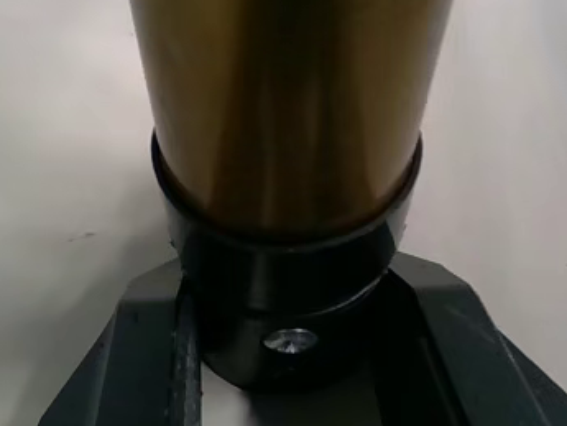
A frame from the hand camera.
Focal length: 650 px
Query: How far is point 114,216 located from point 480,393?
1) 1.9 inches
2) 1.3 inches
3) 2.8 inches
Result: 3
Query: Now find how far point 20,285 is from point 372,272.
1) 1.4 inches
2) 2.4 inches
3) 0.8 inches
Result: 2
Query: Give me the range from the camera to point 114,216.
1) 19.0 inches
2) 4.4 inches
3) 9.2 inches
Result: 2
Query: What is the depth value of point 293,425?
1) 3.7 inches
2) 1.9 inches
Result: 1
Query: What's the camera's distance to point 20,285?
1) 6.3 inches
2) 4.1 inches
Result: 2
